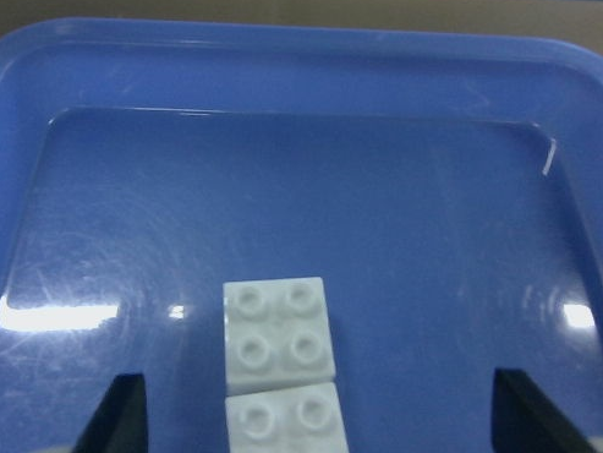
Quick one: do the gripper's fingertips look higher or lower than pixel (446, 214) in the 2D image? The gripper's fingertips are lower in the 2D image.
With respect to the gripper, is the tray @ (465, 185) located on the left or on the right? Right.
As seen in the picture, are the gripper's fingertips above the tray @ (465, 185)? No.
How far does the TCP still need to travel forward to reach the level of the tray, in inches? The tray is 3.0 inches ahead.
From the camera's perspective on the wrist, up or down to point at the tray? Needs to go up.
